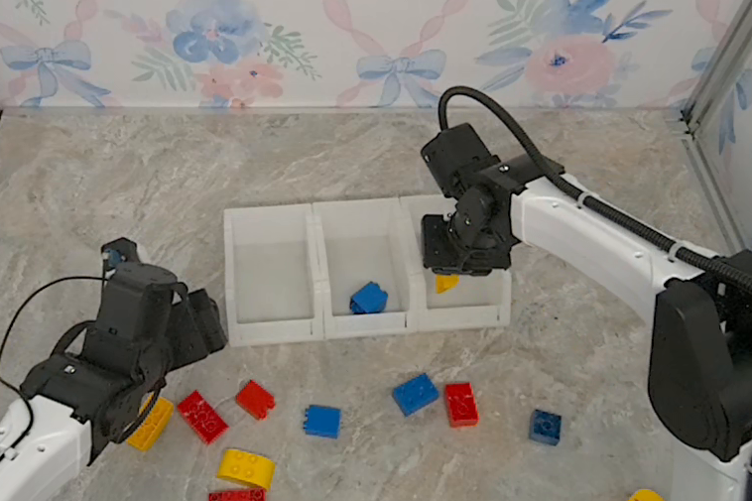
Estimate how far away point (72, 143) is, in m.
1.196
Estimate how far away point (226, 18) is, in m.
1.129
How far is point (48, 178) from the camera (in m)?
1.151
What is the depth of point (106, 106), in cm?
126.2
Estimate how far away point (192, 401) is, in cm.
89.6
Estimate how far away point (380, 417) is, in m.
0.908
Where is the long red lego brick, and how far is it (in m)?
(204, 419), 0.889 m
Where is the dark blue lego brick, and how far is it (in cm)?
(546, 428), 88.2 cm
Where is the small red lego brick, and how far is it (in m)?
(251, 396), 0.917 m
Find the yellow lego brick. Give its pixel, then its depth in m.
(258, 469), 0.853 m
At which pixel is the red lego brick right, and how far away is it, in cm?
(459, 397), 91.1 cm
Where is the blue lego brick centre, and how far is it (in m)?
(318, 421), 0.907 m
